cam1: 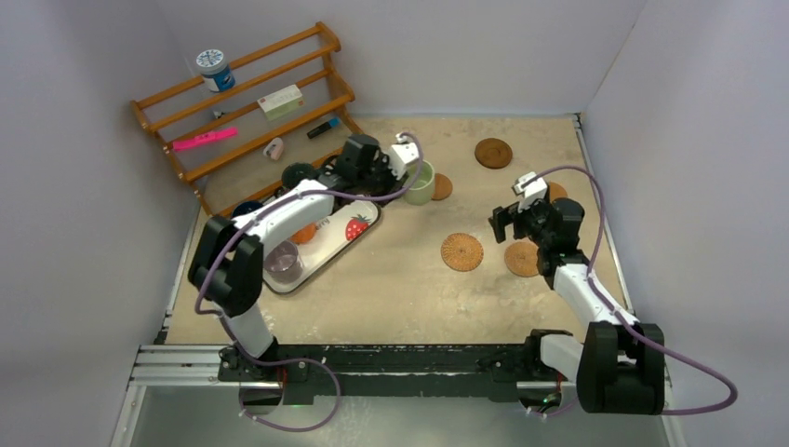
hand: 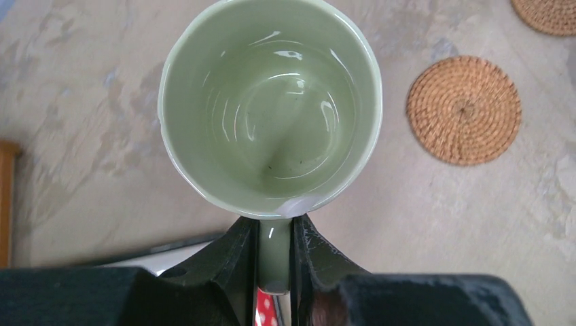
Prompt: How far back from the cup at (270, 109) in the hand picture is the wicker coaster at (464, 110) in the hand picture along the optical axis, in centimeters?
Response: The wicker coaster at (464, 110) in the hand picture sits 13.2 cm further back.

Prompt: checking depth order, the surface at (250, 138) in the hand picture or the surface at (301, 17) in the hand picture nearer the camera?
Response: It looks like the surface at (301, 17) in the hand picture is nearer.

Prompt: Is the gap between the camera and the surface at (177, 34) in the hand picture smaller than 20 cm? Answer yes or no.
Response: no

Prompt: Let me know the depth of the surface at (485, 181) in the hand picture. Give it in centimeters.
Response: Depth: 27.7 cm.

